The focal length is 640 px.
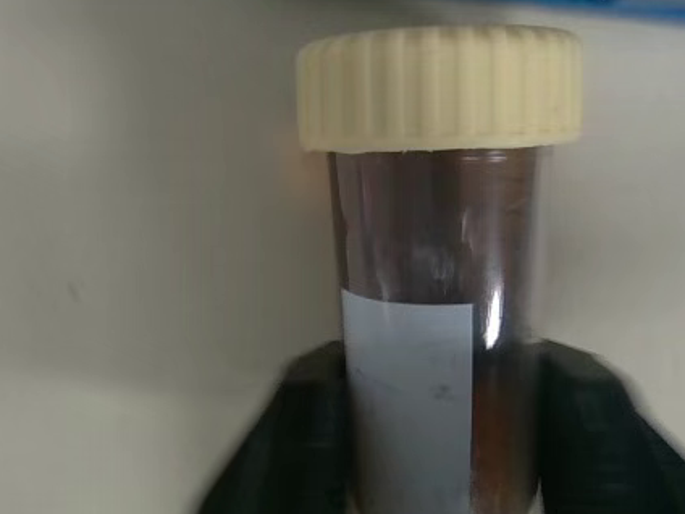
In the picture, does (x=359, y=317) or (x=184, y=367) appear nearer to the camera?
(x=359, y=317)

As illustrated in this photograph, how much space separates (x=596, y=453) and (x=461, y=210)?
3.0cm

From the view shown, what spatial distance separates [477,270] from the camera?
7.3cm

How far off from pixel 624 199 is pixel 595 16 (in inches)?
1.08

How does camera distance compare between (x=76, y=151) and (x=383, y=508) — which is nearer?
(x=383, y=508)

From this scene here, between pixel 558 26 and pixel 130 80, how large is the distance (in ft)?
0.215

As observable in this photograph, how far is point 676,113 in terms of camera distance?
96mm

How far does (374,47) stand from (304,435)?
0.141ft

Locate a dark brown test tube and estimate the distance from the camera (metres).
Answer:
[428,401], 0.075 metres

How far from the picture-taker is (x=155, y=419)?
0.382 feet

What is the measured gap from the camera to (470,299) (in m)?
0.073

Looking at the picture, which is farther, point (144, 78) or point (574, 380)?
point (144, 78)

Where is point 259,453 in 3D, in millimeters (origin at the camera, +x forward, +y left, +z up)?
(69, 9, -21)

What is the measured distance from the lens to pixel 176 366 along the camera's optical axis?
11.3cm

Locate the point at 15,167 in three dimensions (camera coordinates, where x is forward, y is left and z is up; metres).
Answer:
(0.110, 0.054, 0.015)

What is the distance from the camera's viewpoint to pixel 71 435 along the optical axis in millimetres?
120

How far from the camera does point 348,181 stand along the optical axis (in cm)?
7.8

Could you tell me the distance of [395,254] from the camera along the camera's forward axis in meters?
0.075
